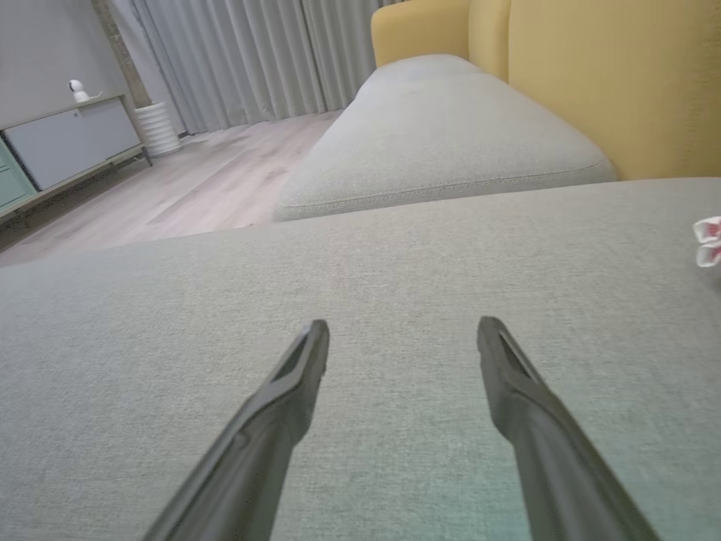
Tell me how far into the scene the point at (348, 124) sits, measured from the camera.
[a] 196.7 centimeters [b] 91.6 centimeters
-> [b]
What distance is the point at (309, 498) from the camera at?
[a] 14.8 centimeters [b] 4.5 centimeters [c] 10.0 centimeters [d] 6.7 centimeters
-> [a]
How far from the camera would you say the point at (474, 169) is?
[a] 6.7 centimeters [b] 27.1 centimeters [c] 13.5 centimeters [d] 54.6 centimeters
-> [d]
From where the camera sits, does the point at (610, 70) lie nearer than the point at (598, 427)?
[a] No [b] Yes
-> [a]
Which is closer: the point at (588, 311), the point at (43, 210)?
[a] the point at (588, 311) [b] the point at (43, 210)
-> [a]
